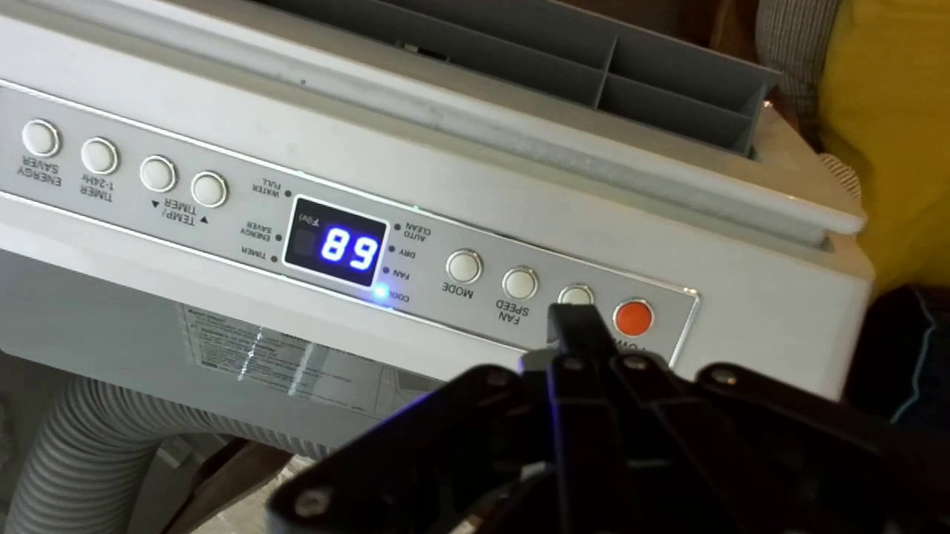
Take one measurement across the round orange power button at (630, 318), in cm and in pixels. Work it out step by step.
True size ~ 1.7 cm
Edges: (614, 318), (653, 318)
Size in the image = 653 - 614 = 39 px
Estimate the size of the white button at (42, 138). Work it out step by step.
True size ~ 1.6 cm
Edges: (21, 138), (59, 138)
Size in the image = 59 - 21 = 38 px
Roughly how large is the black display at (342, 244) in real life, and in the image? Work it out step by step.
True size ~ 4.1 cm
Edges: (290, 229), (380, 256)
Size in the image = sqrt((380 - 290)**2 + (256 - 229)**2) = 94 px
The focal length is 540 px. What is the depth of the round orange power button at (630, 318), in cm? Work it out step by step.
Distance = focal length * true size / size in the image = 540 * 1.7 / 39 = 23.5 cm
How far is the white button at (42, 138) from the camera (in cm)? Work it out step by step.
Distance = focal length * true size / size in the image = 540 * 1.6 / 38 = 22.7 cm
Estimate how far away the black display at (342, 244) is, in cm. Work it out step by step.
Distance = focal length * true size / size in the image = 540 * 4.1 / 94 = 23.6 cm
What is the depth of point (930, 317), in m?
0.520
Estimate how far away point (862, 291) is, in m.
0.237
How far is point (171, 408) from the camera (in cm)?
57.7
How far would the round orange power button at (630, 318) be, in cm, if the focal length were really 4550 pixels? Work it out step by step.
Distance = focal length * true size / size in the image = 4550 * 1.7 / 39 = 198.3 cm
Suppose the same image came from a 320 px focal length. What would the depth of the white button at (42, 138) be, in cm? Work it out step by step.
Distance = focal length * true size / size in the image = 320 * 1.6 / 38 = 13.5 cm
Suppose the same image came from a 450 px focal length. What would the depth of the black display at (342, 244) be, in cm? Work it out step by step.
Distance = focal length * true size / size in the image = 450 * 4.1 / 94 = 19.6 cm
